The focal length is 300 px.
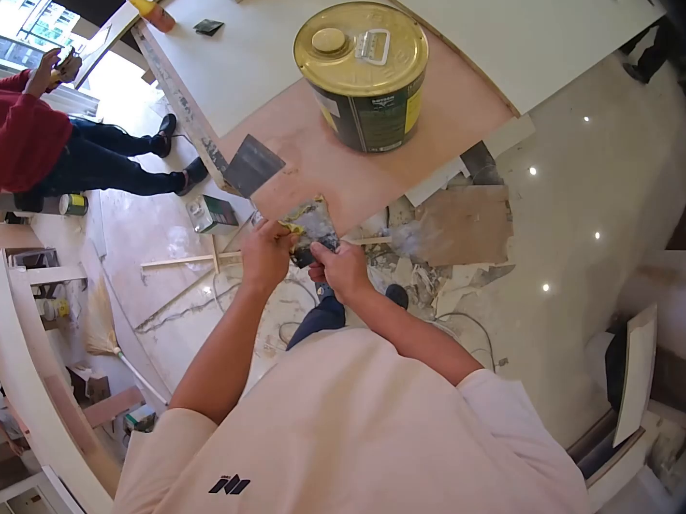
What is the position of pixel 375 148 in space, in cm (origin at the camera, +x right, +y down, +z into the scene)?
(5.8, -17.9, 47.2)

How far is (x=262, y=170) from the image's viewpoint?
519 millimetres

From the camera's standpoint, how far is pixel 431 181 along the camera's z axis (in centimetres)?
122.5

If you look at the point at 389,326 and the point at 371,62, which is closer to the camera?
the point at 371,62

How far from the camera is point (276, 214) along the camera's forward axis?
0.517m

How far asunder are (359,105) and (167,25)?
730 mm

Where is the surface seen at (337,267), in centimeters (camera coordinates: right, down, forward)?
(-0.8, 1.6, 45.4)

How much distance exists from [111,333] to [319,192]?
196.1 cm

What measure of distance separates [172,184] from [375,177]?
3.779 ft

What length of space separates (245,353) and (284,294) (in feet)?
3.133

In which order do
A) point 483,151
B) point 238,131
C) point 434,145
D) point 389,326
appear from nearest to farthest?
1. point 389,326
2. point 434,145
3. point 238,131
4. point 483,151

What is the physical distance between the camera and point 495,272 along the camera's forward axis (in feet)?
4.078

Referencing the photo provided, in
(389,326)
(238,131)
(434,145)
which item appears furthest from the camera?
(238,131)

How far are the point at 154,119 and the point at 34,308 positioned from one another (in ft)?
4.720

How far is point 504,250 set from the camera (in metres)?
1.219

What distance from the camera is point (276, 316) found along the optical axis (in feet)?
4.331

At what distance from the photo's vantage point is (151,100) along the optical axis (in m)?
1.513

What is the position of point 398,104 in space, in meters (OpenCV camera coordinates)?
(0.074, -0.186, 0.329)

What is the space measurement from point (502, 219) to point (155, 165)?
1.857 metres

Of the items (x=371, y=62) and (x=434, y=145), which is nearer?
(x=371, y=62)

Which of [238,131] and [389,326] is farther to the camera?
[238,131]

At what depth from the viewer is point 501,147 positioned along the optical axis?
1196 millimetres

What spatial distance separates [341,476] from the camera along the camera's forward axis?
0.180m
